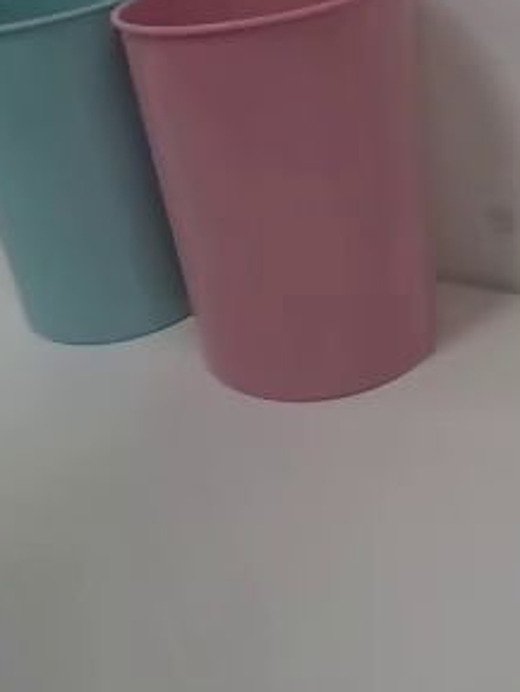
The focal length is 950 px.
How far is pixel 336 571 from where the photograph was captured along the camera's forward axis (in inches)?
17.05

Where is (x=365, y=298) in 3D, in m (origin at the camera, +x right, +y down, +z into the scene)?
(0.057, -0.027, 0.512)

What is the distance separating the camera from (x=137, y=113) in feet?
1.858

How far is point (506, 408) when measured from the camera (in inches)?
20.05

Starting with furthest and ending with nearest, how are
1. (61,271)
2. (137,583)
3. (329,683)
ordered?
(61,271) → (137,583) → (329,683)

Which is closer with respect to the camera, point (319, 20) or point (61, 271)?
point (319, 20)

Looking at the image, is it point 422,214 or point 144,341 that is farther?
point 144,341

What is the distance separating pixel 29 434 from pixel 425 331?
0.240 metres

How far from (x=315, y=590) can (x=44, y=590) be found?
12.7 centimetres

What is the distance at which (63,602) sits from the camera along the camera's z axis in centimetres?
44.3

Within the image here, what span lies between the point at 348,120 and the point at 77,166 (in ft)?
0.618

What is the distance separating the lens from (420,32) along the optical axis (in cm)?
54.9

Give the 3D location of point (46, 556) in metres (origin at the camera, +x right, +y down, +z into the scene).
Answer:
(-0.104, 0.101, 0.472)

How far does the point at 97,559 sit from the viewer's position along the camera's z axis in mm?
464

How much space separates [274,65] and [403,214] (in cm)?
11.9

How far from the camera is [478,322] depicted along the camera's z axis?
585mm

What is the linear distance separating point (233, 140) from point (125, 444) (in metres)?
0.185

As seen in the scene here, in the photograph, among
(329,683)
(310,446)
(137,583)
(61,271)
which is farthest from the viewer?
(61,271)

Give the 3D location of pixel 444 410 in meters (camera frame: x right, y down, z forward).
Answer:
(0.099, 0.033, 0.516)

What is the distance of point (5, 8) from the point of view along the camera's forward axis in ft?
2.111

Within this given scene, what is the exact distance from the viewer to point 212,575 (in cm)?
44.3

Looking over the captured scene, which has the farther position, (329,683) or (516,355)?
(516,355)

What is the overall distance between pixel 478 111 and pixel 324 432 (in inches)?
8.41
